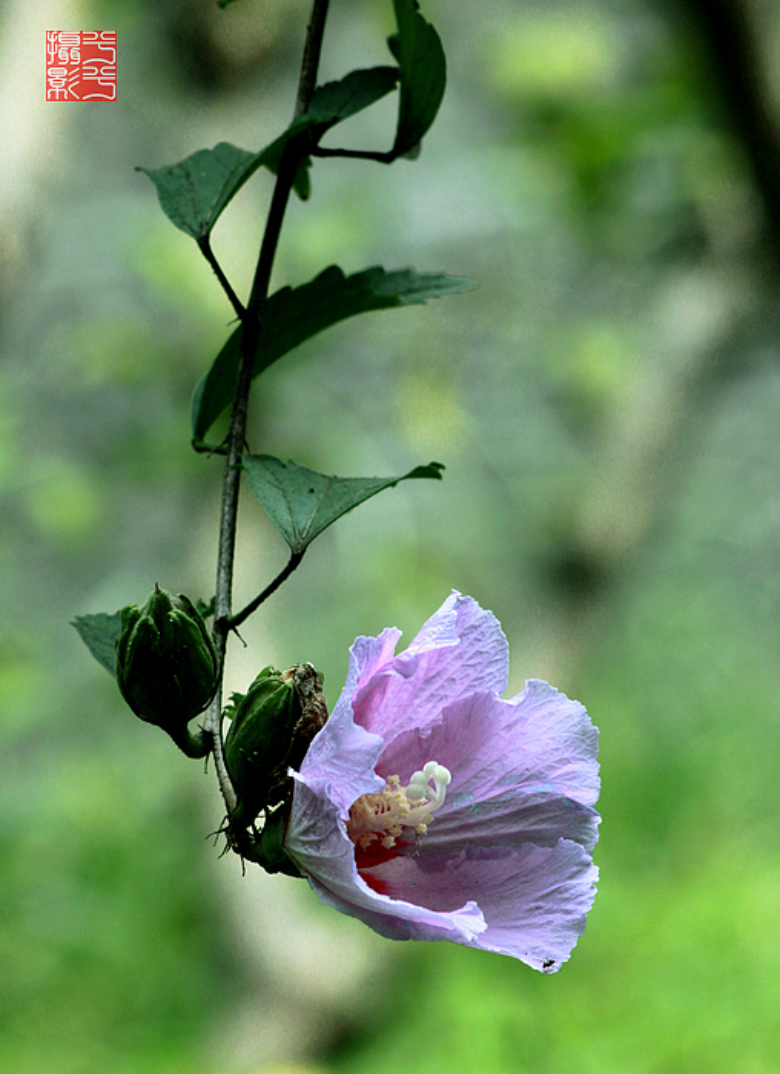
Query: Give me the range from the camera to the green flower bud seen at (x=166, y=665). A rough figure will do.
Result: 10 in
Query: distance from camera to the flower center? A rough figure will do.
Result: 11 in
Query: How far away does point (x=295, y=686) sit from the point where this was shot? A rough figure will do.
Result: 10 in
